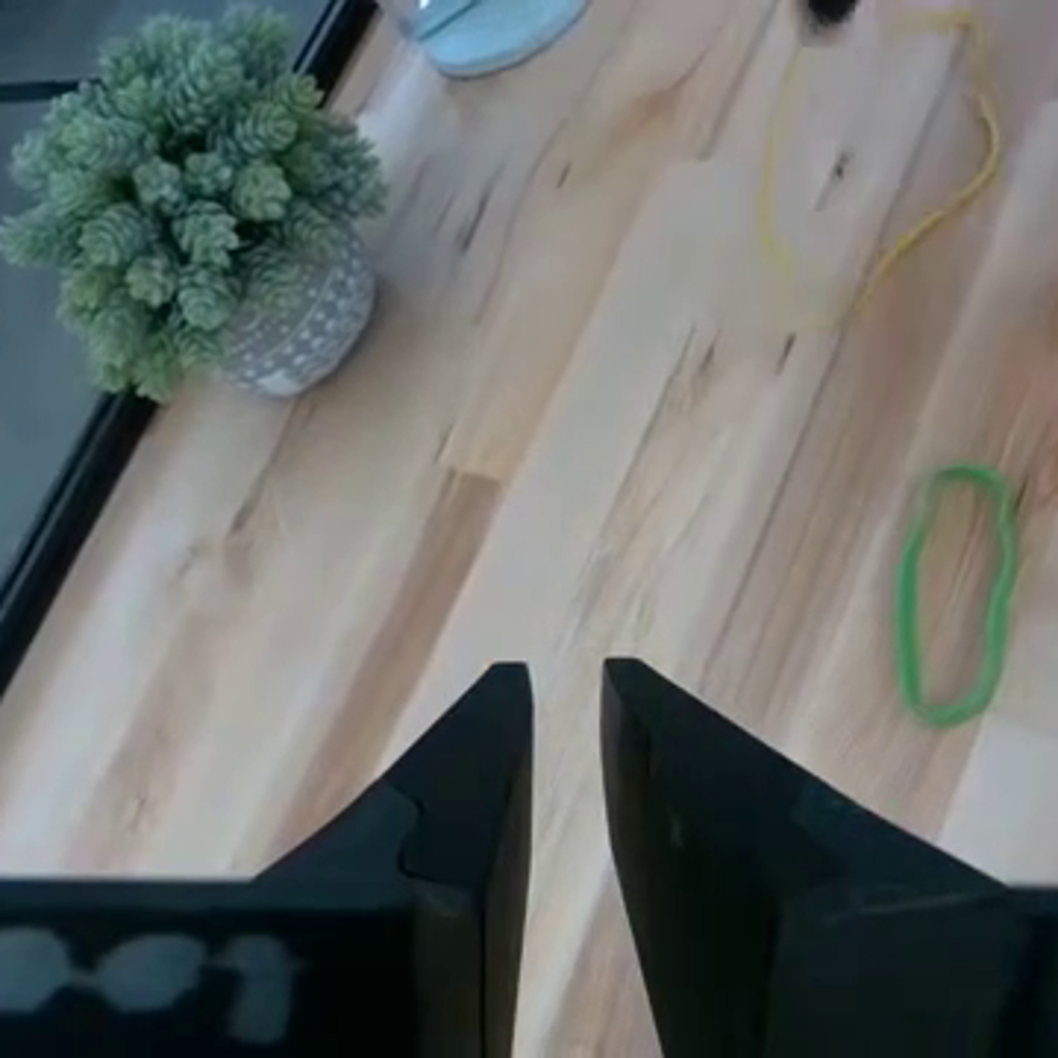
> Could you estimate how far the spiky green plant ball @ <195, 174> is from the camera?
34.2 centimetres
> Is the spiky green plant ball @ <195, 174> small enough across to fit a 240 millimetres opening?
yes
